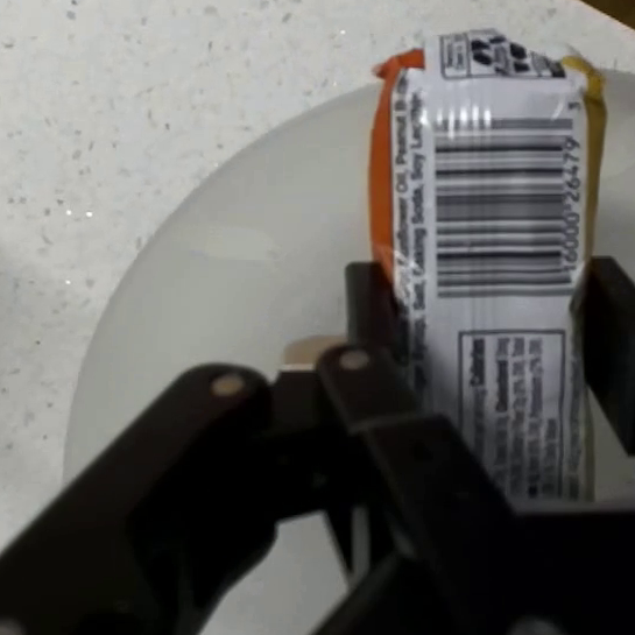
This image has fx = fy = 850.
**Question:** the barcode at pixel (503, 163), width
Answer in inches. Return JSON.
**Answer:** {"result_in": 1.0}

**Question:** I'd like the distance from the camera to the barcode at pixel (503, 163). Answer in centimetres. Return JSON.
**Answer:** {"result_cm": 15.7}

